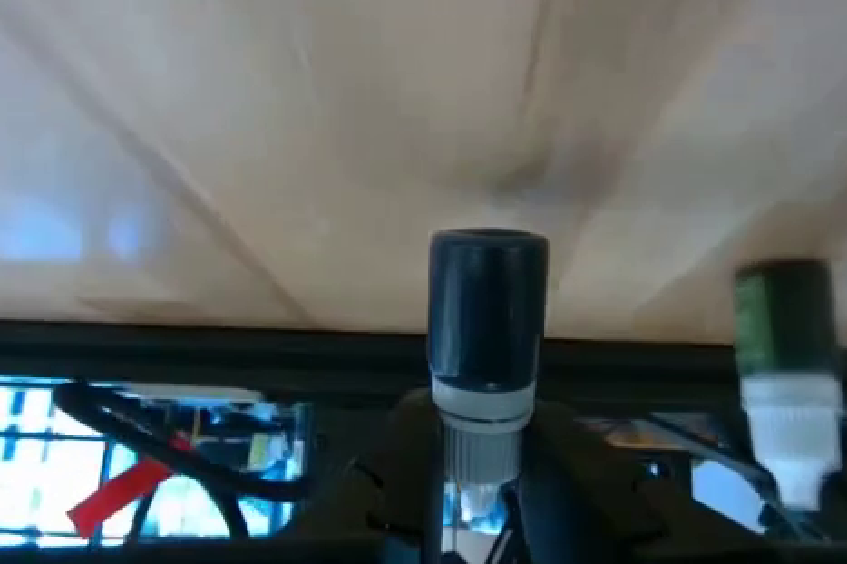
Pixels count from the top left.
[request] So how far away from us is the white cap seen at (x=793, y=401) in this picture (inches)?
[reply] 4.6 inches
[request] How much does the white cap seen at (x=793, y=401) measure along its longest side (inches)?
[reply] 1.1 inches
